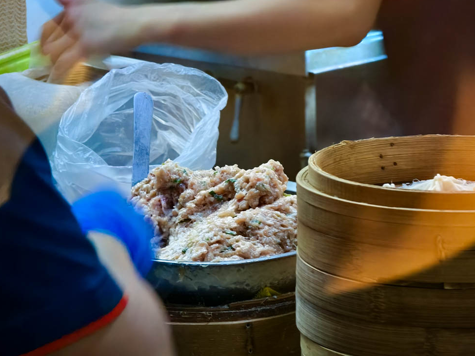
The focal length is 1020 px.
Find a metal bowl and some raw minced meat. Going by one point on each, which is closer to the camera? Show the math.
Metal bowl: pixel (222, 280), depth ~ 133.3 cm
Raw minced meat: pixel (218, 211), depth ~ 147.9 cm
Comparison: 133.3 < 147.9
Closer to the camera: metal bowl
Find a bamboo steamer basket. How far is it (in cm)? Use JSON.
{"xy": [236, 334], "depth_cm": 132.3}
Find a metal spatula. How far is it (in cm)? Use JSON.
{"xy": [141, 135], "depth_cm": 163.0}
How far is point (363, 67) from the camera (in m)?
2.381
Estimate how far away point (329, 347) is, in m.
1.164
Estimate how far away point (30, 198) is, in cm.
88.1
